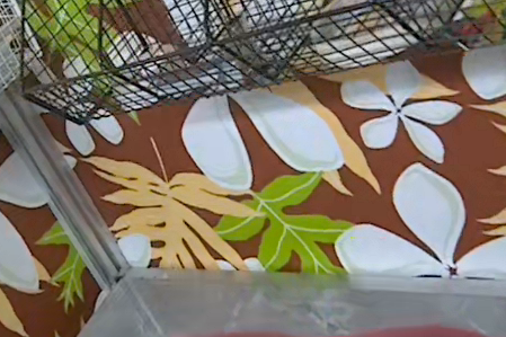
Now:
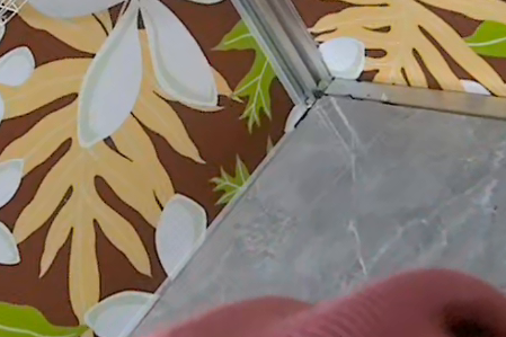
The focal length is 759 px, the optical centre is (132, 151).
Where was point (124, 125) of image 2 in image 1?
out of view
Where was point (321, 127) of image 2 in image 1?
[121, 303]
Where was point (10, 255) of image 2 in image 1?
out of view
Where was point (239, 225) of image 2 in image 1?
out of view
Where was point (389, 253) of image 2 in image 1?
out of view
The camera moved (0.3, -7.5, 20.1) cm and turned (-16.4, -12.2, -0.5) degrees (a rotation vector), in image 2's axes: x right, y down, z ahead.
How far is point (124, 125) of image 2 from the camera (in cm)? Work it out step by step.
Same point in image 1: out of view, so can't triangulate
Depth ≈ 74.6 cm
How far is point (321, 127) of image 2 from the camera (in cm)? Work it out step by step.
Same point in image 1: (121, 303)
Lens distortion: small, but non-square pixels can throw off triangulation
Depth ≈ 74.1 cm
